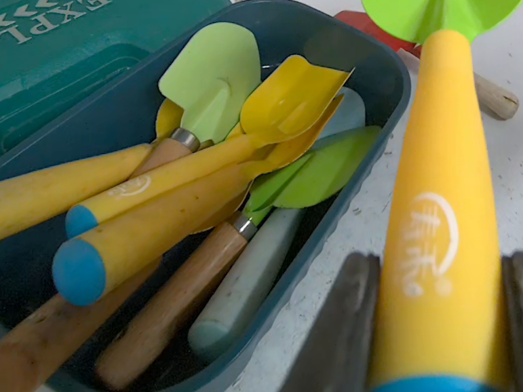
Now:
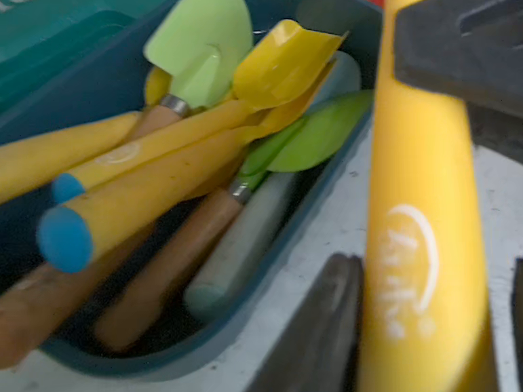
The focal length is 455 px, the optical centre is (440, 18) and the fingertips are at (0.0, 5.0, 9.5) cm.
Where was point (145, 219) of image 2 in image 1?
[154, 253]
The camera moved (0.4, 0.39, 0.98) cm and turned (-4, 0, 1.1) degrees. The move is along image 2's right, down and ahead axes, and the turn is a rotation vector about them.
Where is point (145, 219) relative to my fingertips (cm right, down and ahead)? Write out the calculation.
Same point in image 1: (154, 253)
Lens distortion: small
Corrected for the turn = (154, 253) rotated by (4, 0, -1.1) degrees = (168, 219)
Shift in x = 168 - 145 = 23 px
Pixels from centre = 168 - 440 = -272 px
Depth = (focal length * move right - pixels from centre * move ahead) / shift = (455 * 0.4 - (-272) * 0.98) / 23 = (182 - (-266.56)) / 23 = 448.56 / 23 = 19.5 cm
Right of the camera ~ -12.7 cm
Down from the camera ~ 8.1 cm
Offset = (right, down, depth) - fingertips = (-12.7, 8.1, 19.5) - (0.0, 5.0, 9.5) = (-12.7, 3.1, 10.0) cm
Between the fingers? no
